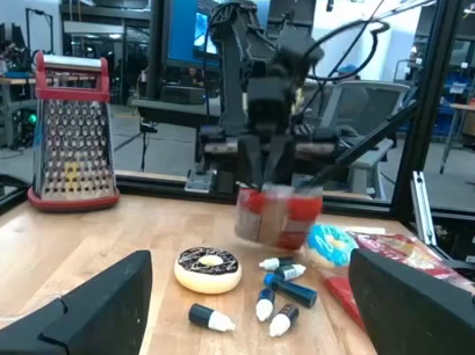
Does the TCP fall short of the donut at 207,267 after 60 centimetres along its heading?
no

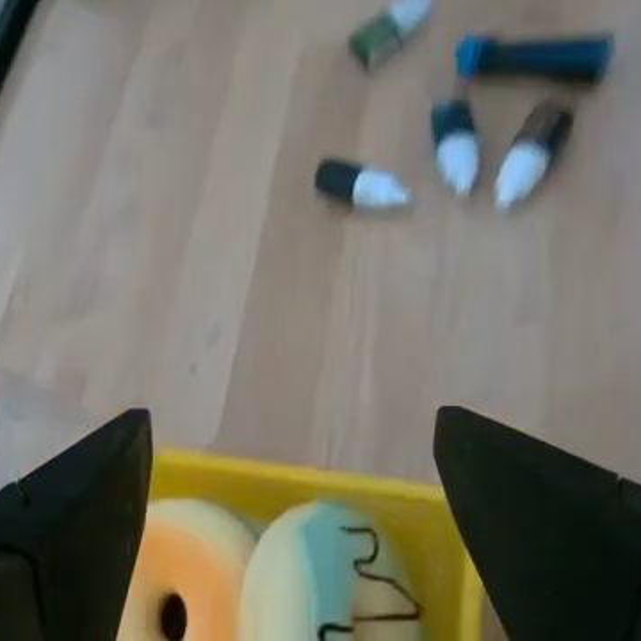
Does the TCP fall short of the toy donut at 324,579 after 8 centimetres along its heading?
no

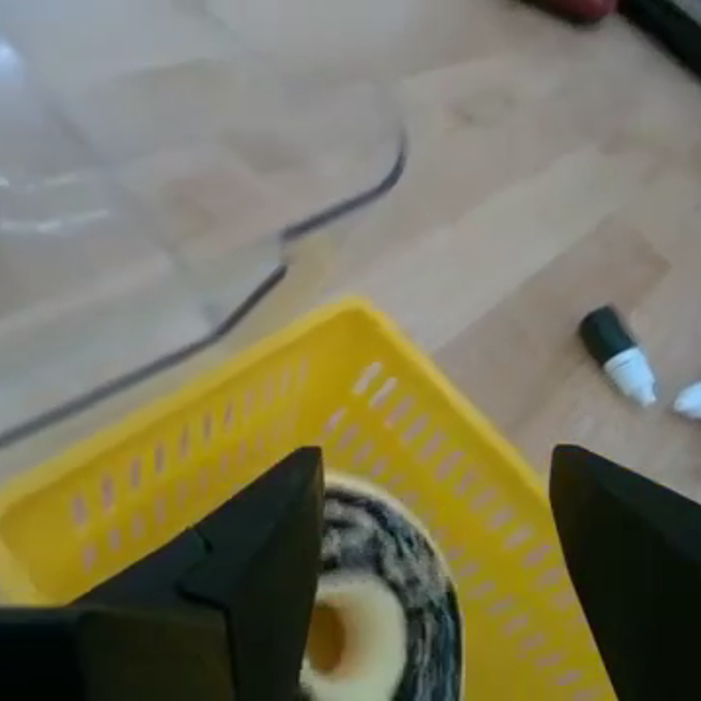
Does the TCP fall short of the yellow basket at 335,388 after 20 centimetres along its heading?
no

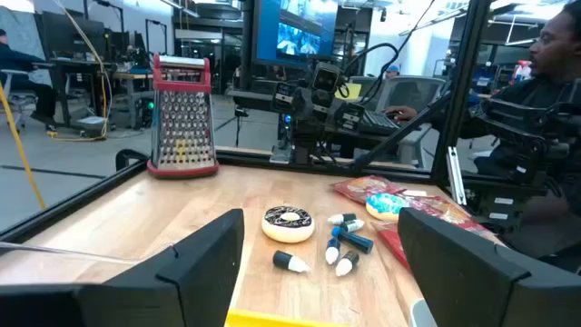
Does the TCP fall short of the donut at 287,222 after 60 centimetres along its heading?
no

